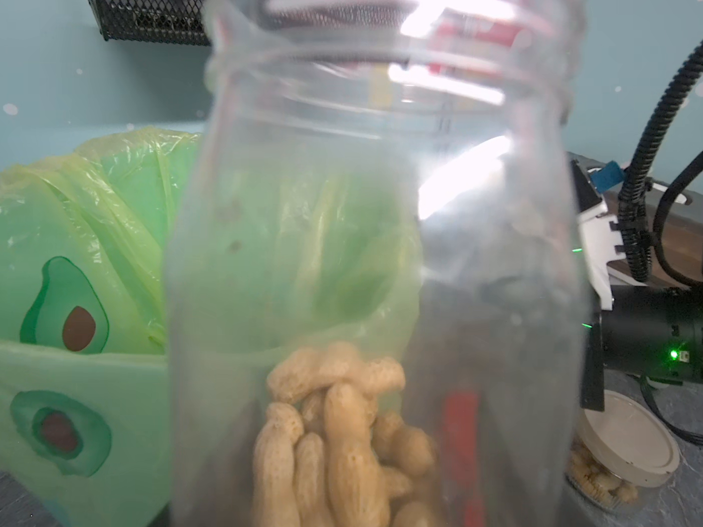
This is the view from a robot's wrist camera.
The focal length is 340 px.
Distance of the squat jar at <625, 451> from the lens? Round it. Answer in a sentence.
Seen from the camera, the squat jar at <625, 451> lies at a depth of 30 cm.
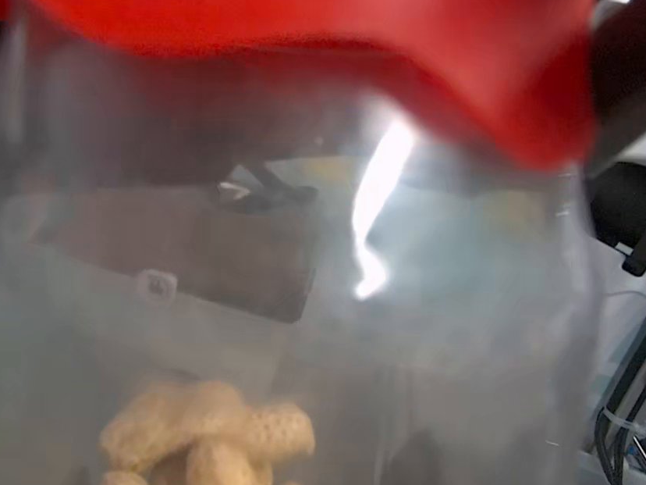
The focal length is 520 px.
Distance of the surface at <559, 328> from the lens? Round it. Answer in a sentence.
Seen from the camera, the surface at <559, 328> lies at a depth of 8 cm.
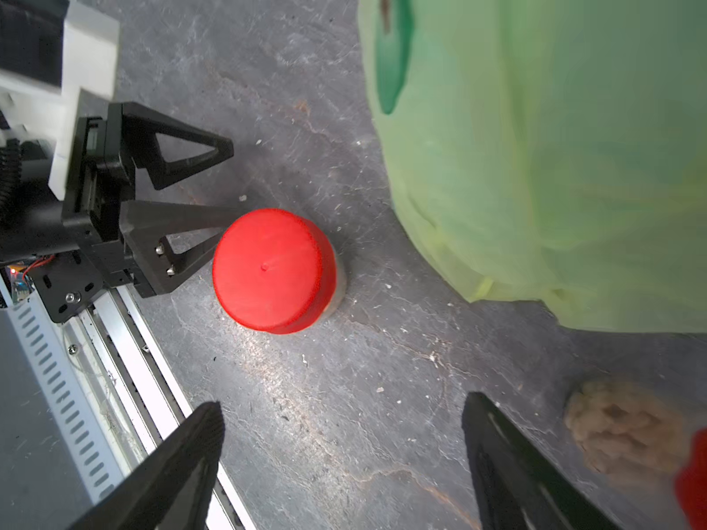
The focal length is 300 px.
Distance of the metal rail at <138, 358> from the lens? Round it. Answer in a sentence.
Seen from the camera, the metal rail at <138, 358> lies at a depth of 29 cm.
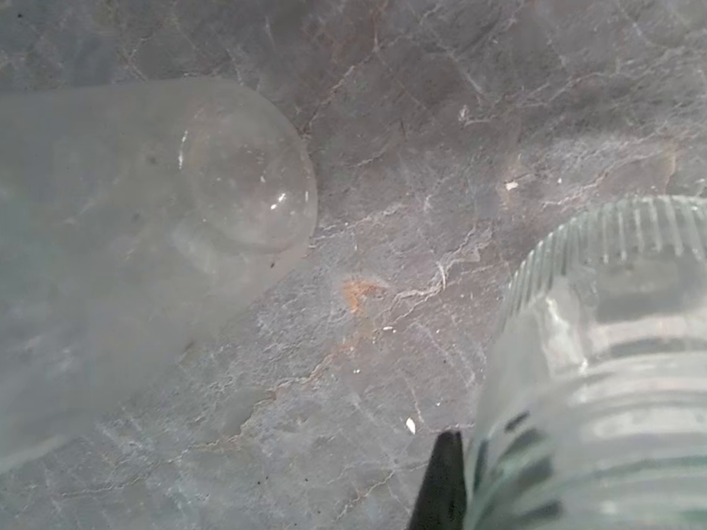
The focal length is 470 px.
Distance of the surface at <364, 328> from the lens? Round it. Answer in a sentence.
Seen from the camera, the surface at <364, 328> lies at a depth of 20 cm.
